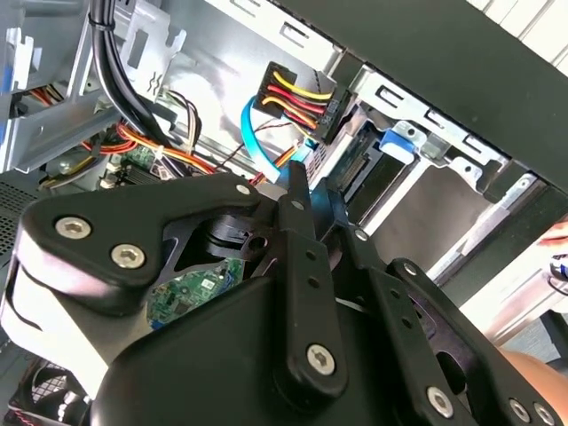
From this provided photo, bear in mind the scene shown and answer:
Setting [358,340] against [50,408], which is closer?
[358,340]

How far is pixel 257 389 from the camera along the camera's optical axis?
2.42 inches

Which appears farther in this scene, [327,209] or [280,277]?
[327,209]

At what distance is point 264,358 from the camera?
6.8 cm

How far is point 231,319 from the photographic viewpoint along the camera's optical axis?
0.072m

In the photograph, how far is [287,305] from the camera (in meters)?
0.074

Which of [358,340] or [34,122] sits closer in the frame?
[358,340]

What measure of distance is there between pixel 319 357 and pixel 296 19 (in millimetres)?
121

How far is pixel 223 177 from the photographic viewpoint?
113mm

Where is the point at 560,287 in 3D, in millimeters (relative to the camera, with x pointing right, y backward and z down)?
(314, -394, 86)

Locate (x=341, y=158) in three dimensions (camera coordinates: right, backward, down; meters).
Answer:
(0.031, -0.185, -0.028)

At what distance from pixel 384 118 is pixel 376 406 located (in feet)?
0.446

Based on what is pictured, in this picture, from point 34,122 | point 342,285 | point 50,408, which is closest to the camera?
point 342,285

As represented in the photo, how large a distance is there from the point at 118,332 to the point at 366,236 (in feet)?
0.291

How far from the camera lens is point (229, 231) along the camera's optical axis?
10.8 cm

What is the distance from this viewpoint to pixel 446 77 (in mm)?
138

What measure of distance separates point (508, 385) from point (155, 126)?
9.11 inches

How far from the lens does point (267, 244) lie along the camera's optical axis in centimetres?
11.6

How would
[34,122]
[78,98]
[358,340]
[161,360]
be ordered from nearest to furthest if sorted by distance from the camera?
[161,360]
[358,340]
[34,122]
[78,98]

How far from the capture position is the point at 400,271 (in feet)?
0.378

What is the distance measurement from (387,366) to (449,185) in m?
0.201

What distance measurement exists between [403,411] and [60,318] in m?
0.067

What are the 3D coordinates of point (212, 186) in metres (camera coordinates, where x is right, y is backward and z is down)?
(-0.021, -0.105, -0.007)
